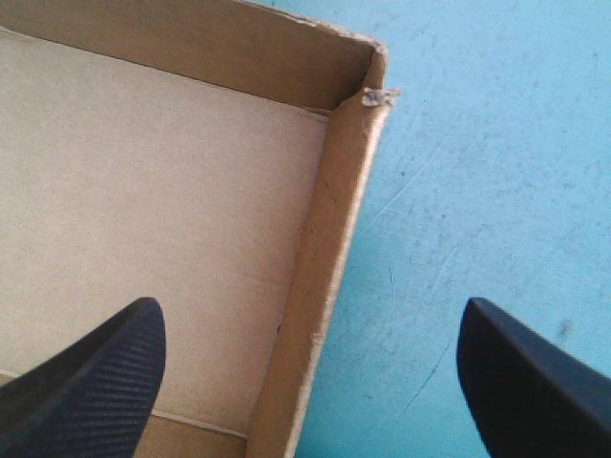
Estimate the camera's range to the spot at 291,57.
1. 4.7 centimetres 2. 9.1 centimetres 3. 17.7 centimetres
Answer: 3
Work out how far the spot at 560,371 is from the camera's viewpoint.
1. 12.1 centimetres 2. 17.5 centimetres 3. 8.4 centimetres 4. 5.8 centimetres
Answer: 3
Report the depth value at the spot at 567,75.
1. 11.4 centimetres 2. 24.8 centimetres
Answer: 2
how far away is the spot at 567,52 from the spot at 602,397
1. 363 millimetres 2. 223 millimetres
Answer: 2
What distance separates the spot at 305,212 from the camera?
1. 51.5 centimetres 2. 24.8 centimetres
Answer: 2
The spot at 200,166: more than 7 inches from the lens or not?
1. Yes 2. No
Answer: 1
